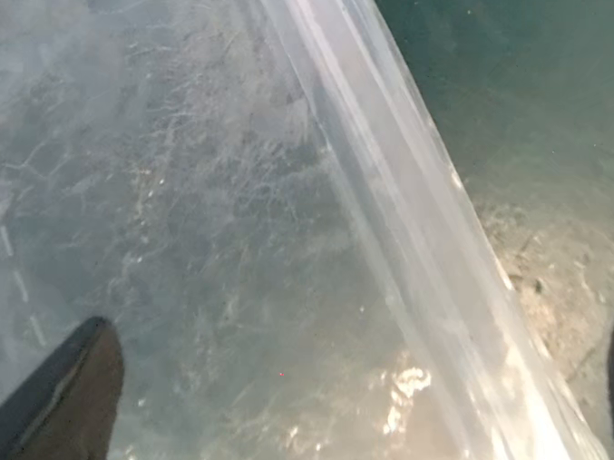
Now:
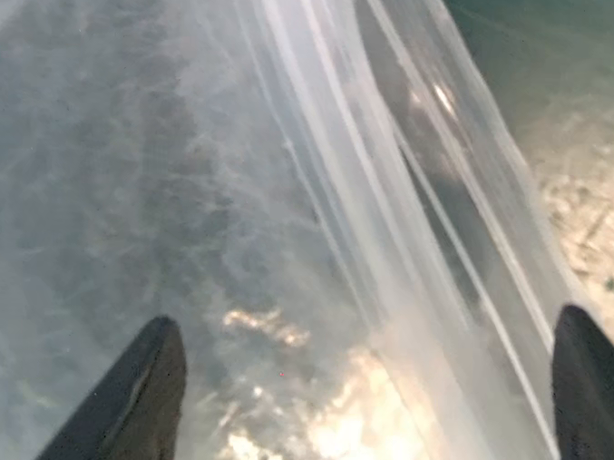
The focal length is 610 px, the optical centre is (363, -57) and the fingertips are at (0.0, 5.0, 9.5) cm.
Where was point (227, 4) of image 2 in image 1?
[252, 48]
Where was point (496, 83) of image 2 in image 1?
[457, 134]
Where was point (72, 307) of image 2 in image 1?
[100, 298]
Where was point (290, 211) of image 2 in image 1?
[295, 226]
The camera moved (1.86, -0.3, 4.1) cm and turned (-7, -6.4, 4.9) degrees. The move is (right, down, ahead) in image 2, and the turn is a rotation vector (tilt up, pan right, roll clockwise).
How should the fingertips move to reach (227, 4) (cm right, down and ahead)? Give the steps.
Match in image 1: (252, 48)
Lens distortion: small
Corrected for the turn = (252, 48) rotated by (7, 6.4, -4.9) degrees = (328, -22)
Disparity in x = 328 − 227 = 101 px
Pixels from centre = 328 − 363 = -35 px
Depth = (focal length × move right − pixels from centre × move ahead) ÷ disparity = (610 × 1.86 − (-35) × 4.1) ÷ 101 = (1134.6 − (-143.5)) ÷ 101 = 1278.1 ÷ 101 = 12.7 cm
Right of the camera = (x − centre x) × depth ÷ focal length = (227 − 363) × 12.7 ÷ 610 = -2.8 cm
Down from the camera = (y − centre y) × depth ÷ focal length = (4 − (-57)) × 12.7 ÷ 610 = 1.3 cm
From the fingertips = (right, down, depth) − fingertips = (-2.8, 1.3, 12.7) − (0.0, 5.0, 9.5) = (-2.8, -3.7, 3.2) cm
Between the fingers? no
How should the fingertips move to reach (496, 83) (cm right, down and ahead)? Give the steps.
Match in image 1: (457, 134)
Lens distortion: small, but non-square pixels can throw off triangulation
Estimated depth ≈ 11.9 cm
Right of the camera ≈ 2.6 cm
Down from the camera ≈ 2.5 cm
From the fingertips = (right, down, depth) − fingertips = (2.6, 2.5, 11.9) − (0.0, 5.0, 9.5) = (2.6, -2.5, 2.4) cm
Between the fingers? no
